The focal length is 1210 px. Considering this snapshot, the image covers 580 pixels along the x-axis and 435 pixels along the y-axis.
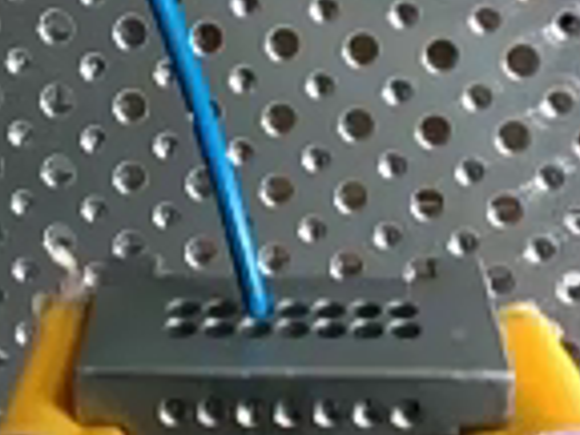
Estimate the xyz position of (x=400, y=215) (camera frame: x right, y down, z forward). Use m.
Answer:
(0.028, -0.001, 0.308)

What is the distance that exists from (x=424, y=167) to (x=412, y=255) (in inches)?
0.97

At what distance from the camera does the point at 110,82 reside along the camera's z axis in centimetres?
30.6

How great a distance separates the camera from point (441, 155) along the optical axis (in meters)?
0.302

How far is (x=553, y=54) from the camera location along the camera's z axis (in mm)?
290

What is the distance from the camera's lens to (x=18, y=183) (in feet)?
1.045

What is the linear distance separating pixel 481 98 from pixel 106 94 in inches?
3.72

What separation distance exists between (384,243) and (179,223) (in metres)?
0.054

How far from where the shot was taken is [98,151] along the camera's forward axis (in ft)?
1.028

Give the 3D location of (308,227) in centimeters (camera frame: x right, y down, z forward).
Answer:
(0.5, 0.3, 31.7)

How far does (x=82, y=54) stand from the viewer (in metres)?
0.304

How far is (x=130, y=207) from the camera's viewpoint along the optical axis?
12.49 inches

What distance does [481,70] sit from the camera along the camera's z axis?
294 millimetres

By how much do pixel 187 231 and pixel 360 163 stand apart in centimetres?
5.0

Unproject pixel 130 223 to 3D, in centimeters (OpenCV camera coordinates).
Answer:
(-4.2, 0.2, 31.9)

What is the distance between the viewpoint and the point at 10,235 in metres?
0.324
